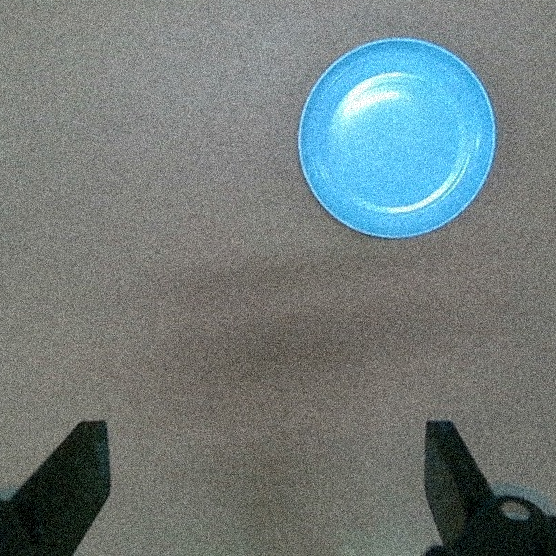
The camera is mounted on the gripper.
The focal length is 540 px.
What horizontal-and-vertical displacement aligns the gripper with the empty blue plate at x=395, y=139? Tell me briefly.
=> Adjust 10.5 cm right and 12.0 cm up.
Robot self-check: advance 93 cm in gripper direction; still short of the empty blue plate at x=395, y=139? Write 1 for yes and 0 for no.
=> 0
